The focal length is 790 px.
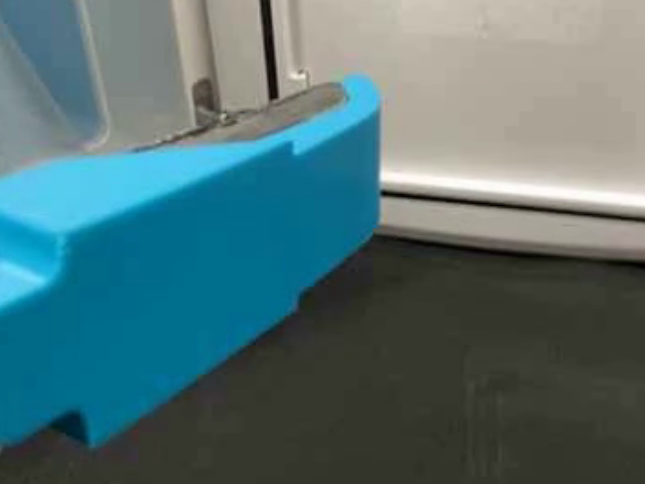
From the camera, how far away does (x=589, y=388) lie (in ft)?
1.019

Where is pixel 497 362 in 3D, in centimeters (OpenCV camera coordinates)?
(7.3, 5.0, 32.8)

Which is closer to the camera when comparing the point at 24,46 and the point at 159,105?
the point at 159,105

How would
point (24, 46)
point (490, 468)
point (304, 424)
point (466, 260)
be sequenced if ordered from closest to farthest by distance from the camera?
point (490, 468) < point (304, 424) < point (466, 260) < point (24, 46)

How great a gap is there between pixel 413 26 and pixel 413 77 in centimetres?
2.4

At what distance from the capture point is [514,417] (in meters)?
0.302

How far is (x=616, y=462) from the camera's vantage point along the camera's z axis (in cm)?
27.8

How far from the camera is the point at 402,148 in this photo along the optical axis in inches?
15.27

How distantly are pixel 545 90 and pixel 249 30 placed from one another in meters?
0.142

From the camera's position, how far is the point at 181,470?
29.9cm

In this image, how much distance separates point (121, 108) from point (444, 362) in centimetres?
23.5

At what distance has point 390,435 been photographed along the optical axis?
30.2 cm

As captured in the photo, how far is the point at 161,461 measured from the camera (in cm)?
30.3

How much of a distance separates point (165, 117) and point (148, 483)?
0.199 metres

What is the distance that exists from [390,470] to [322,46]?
0.646ft

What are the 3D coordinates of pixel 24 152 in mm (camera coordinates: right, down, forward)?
(-125, -38, 350)

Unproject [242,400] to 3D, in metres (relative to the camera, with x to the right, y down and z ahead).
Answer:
(-0.031, 0.063, 0.325)

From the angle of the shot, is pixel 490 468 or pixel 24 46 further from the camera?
pixel 24 46

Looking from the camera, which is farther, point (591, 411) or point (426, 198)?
point (426, 198)

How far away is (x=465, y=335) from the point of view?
0.345m

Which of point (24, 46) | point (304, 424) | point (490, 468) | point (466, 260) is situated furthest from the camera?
point (24, 46)

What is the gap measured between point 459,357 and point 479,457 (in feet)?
0.175

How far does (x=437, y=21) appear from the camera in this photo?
1.148ft
